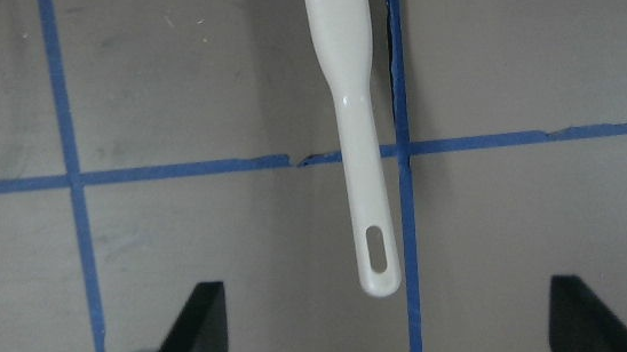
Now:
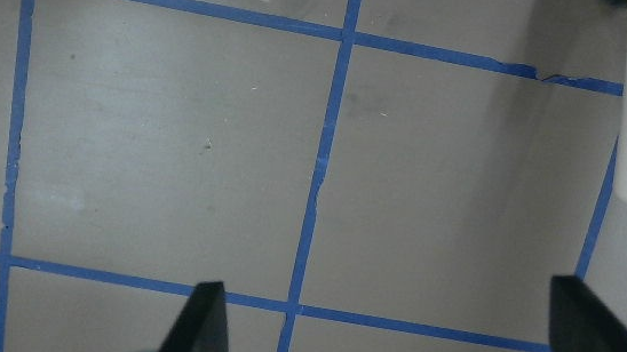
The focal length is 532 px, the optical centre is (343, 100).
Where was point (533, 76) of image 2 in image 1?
[286, 163]
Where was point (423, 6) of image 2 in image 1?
[143, 127]
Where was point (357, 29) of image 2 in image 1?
[82, 169]
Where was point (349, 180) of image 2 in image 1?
[132, 324]
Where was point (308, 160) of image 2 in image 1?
[81, 317]
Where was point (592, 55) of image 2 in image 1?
hidden
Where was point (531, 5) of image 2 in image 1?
[256, 93]
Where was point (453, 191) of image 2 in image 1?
[247, 304]
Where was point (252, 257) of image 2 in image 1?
out of view
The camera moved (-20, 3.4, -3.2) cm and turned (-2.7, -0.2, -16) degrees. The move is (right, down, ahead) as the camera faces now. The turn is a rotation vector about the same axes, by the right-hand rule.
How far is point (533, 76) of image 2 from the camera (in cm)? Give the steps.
Match in image 1: (286, 163)
Lens distortion: small
With the camera's turn undone = (286, 163) rotated by (2.7, 0.2, 16) degrees = (276, 120)
Shift in x = 276 − 533 = -257 px
Pixels from centre = 276 − 343 = -67 px
Depth = (focal length × move right − pixels from centre × move ahead) / shift = (532 × (-20) − (-67) × (-3.2)) / (-257) = (-10640 − 214.4) / (-257) = -10854.4 / (-257) = 42.2 cm
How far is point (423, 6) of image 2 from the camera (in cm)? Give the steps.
Match in image 1: (143, 127)
Lens distortion: small
With the camera's turn undone = (143, 127) rotated by (2.7, 0.2, 16) degrees = (149, 46)
Shift in x = 149 − 423 = -274 px
Pixels from centre = 149 − 343 = -194 px
Depth = (focal length × move right − pixels from centre × move ahead) / shift = (532 × (-20) − (-194) × (-3.2)) / (-274) = (-10640 − 620.8) / (-274) = -11260.8 / (-274) = 41.1 cm
